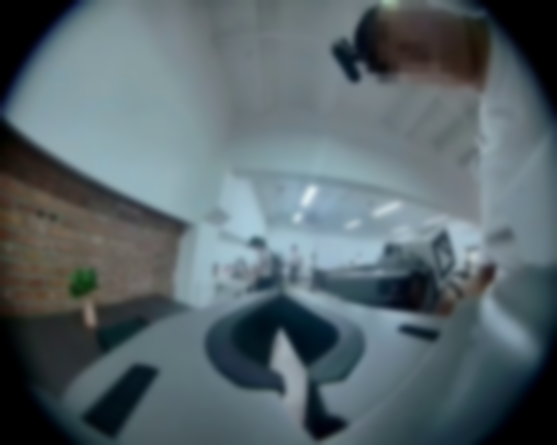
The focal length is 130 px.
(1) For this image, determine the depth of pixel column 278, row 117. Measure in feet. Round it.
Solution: 5 feet
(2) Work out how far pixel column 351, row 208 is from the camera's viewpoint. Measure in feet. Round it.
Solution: 13 feet
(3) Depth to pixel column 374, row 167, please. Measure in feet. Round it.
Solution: 5 feet
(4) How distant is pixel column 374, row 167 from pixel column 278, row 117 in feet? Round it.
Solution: 5 feet
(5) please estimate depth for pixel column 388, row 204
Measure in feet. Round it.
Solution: 11 feet
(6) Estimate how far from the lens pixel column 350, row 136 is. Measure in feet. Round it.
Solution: 5 feet
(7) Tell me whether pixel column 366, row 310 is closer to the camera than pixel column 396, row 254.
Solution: yes
